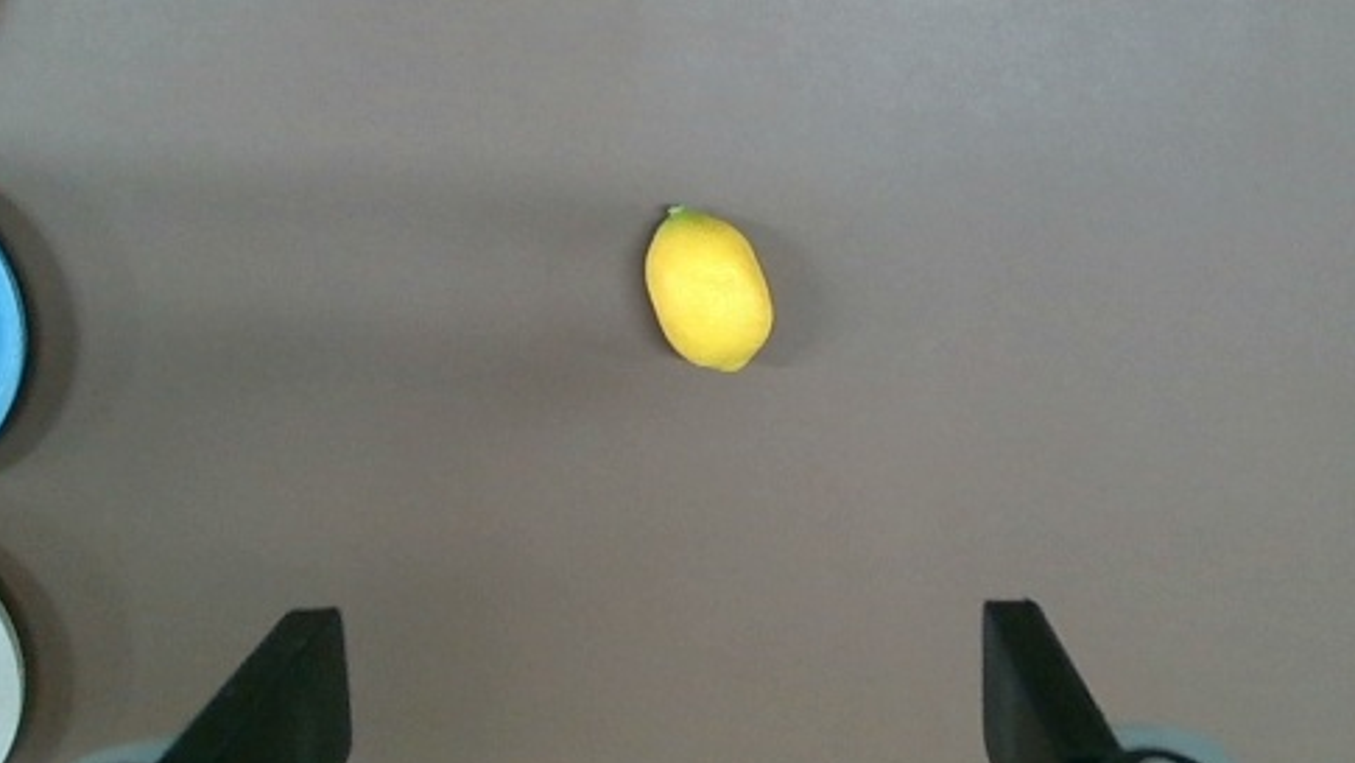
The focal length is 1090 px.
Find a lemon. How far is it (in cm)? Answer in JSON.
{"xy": [705, 275], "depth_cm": 55.1}
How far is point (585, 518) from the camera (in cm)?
62.9
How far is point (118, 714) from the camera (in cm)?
65.1
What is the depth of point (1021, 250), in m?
0.603
